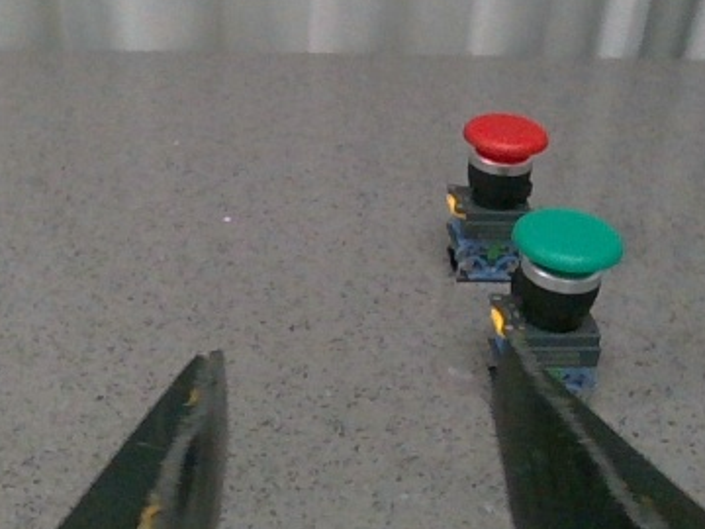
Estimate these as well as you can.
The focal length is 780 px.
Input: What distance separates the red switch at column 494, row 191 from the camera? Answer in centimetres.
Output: Estimated at 36.4 centimetres.
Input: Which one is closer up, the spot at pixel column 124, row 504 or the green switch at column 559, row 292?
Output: The spot at pixel column 124, row 504 sits closer.
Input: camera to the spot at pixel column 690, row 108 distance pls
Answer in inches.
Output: Depth: 23.5 inches.
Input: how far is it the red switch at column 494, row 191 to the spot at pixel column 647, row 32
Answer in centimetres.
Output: I'd say 42.8 centimetres.
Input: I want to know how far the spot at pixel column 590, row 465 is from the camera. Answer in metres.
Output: 0.080 metres, roughly.
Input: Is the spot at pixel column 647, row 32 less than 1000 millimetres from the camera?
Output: yes
